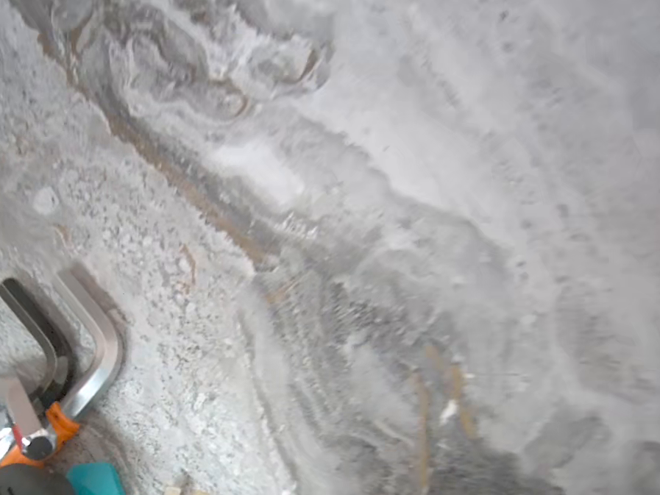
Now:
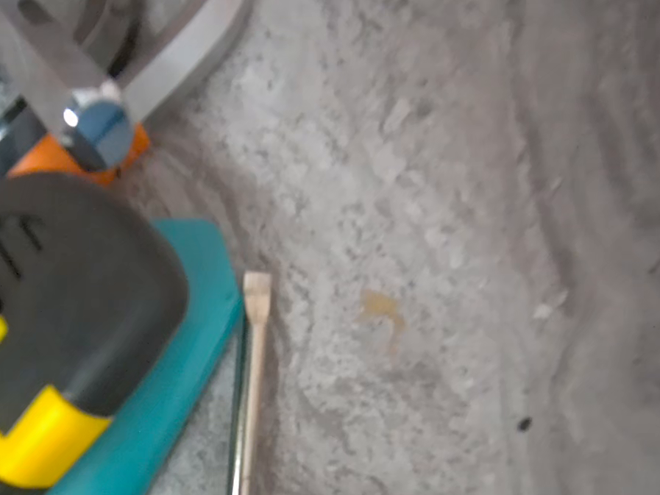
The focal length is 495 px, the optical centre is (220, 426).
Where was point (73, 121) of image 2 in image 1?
[26, 443]
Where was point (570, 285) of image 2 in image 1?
[297, 480]
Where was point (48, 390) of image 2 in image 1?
out of view
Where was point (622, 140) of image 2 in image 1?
[311, 404]
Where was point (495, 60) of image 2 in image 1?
[244, 371]
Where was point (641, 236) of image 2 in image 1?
[330, 451]
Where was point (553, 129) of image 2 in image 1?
[277, 401]
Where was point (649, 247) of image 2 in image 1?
[334, 456]
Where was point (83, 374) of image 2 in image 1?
out of view
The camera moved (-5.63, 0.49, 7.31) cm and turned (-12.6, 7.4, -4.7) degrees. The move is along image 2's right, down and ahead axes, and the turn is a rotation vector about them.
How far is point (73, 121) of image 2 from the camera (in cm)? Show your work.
Same point in image 1: (26, 443)
Lens distortion: small, but non-square pixels can throw off triangulation
Estimated depth ≈ 6.2 cm
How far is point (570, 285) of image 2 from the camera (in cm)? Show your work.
Same point in image 1: (297, 480)
Lens distortion: small, but non-square pixels can throw off triangulation
Estimated depth ≈ 8.5 cm
